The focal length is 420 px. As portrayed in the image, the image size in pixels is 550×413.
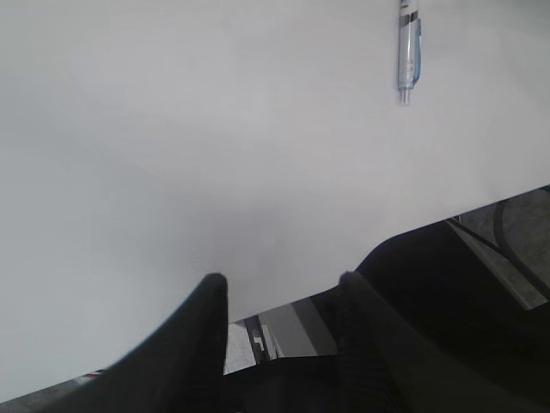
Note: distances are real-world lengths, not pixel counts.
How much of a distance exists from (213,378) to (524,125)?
1.069ft

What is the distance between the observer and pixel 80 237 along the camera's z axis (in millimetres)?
289

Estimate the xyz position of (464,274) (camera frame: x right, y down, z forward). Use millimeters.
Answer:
(258, 111, 580)

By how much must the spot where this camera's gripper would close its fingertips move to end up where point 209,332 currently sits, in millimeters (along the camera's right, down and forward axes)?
(-17, -1, -27)

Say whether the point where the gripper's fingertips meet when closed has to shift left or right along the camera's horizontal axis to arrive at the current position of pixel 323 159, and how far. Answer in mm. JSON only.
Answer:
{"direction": "right", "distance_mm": 33}

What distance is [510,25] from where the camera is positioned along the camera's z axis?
31.6cm

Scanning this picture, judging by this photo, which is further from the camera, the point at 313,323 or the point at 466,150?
the point at 313,323

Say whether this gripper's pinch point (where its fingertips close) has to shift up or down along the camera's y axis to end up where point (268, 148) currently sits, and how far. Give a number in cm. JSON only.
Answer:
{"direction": "up", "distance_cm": 6.4}

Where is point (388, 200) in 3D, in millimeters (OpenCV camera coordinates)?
(87, 6, 323)

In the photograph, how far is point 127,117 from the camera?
0.283 metres

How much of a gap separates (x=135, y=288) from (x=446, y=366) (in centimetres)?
26.3

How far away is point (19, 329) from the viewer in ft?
0.958

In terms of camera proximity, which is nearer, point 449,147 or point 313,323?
point 449,147

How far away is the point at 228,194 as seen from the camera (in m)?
0.302

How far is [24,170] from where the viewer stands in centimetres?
27.9

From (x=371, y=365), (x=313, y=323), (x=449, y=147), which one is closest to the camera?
(x=371, y=365)

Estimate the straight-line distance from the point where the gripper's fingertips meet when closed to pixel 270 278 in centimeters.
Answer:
19.8

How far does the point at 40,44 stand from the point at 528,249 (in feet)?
4.954

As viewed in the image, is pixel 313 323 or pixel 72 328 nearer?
pixel 72 328

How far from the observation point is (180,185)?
0.968 feet

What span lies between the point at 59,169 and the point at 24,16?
0.317 ft

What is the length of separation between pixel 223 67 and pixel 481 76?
0.631 feet

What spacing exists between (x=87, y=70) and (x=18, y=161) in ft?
0.244

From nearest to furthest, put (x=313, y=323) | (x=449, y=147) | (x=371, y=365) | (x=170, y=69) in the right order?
(x=371, y=365)
(x=170, y=69)
(x=449, y=147)
(x=313, y=323)

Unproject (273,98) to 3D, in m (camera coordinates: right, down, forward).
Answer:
(-0.001, -0.066, 0.297)

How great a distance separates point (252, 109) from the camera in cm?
29.6

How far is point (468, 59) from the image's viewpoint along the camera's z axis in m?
0.315
